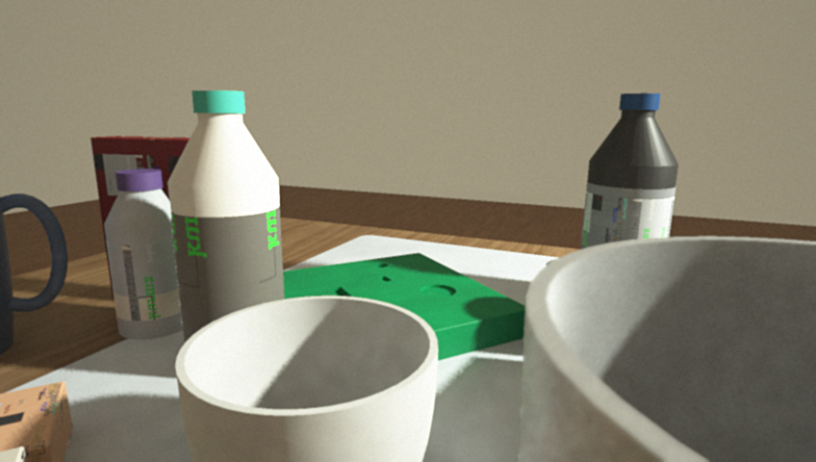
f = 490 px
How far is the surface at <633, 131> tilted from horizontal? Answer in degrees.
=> 59
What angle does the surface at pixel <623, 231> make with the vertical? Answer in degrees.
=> 0
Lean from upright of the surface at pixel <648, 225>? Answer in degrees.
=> 0
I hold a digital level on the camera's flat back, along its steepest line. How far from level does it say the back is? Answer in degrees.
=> 77
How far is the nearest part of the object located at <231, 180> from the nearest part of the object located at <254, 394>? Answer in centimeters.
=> 5.1
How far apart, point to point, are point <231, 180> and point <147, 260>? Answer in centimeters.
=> 12.2
